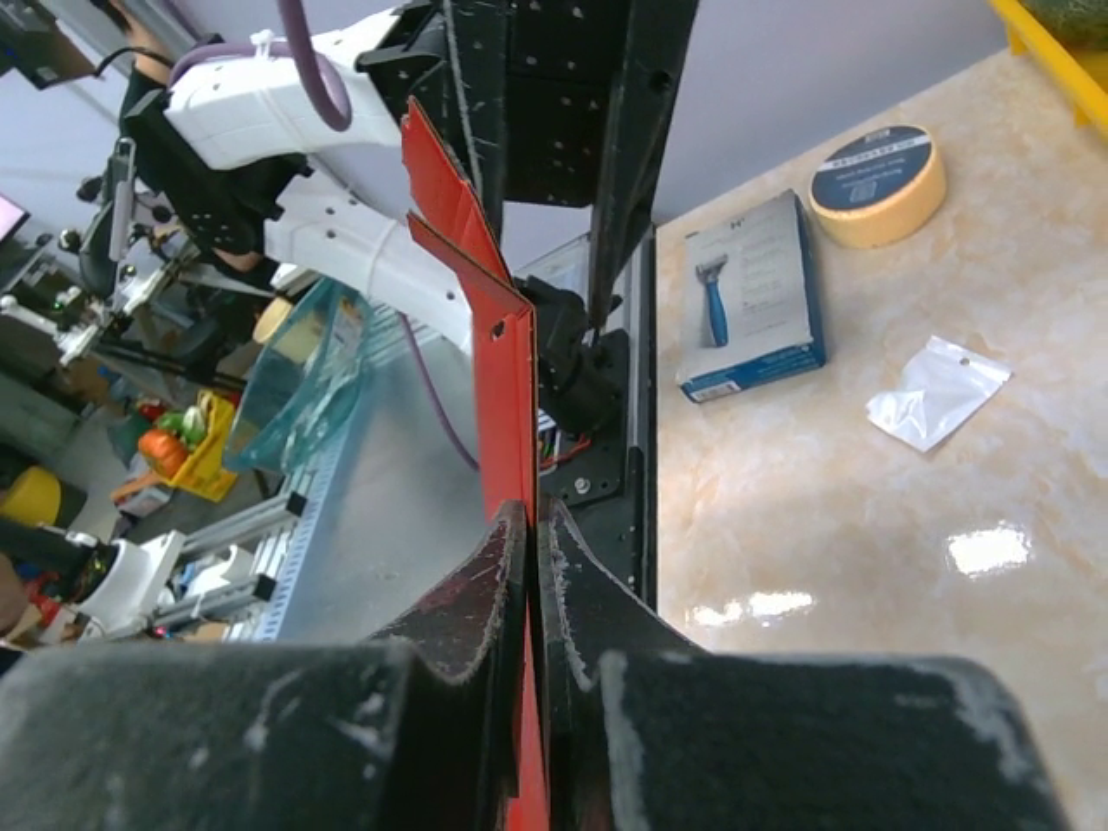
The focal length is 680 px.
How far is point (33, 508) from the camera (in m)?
4.442
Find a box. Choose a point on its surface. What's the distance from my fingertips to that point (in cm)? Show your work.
Where the fingertips would meet: pixel (536, 513), depth ≈ 14.9 cm
Box: pixel (755, 255), depth ≈ 59.1 cm
Forward = object depth − fingertip depth = 59.1 − 14.9 = 44.2 cm
Right of the fingertips ≈ 18.0 cm
Down from the fingertips ≈ -16.5 cm
Total distance = √(forward² + right² + down²) = √(44.2² + 18.0² + (-16.5)²) = 50.5 cm
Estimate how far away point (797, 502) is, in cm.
47.2
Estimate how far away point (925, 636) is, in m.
0.376
